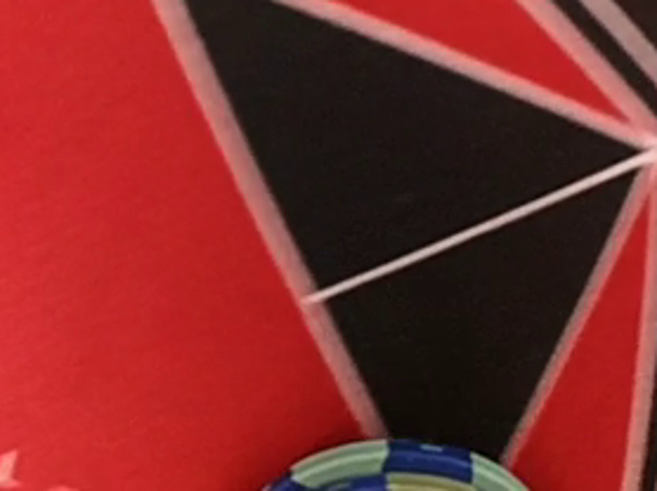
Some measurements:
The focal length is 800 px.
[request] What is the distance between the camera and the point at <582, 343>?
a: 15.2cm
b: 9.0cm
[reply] b
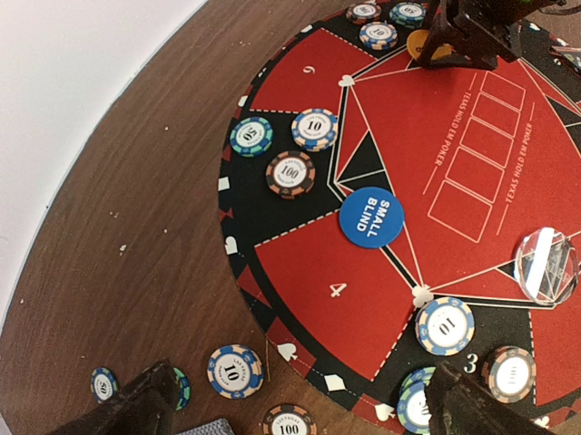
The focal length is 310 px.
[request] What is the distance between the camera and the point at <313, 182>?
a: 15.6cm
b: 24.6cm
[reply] b
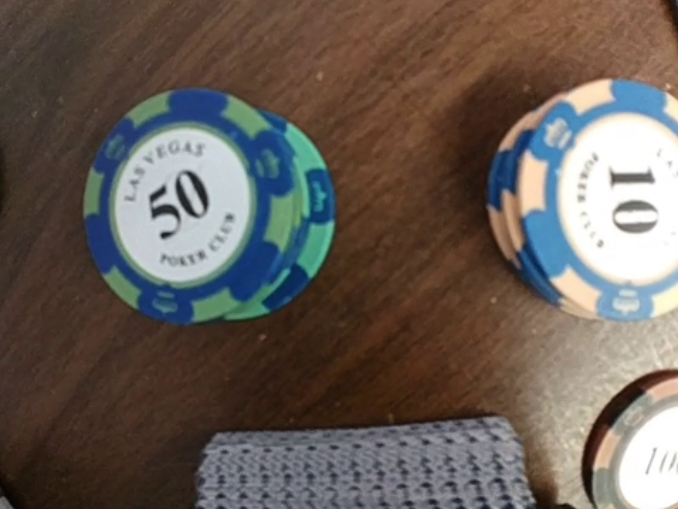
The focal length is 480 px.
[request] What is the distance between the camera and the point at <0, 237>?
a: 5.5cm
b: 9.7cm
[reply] b
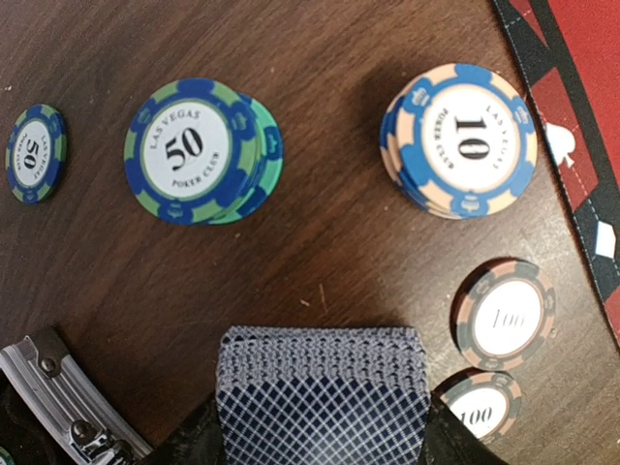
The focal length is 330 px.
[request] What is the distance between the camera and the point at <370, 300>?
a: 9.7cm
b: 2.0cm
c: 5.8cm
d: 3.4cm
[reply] a
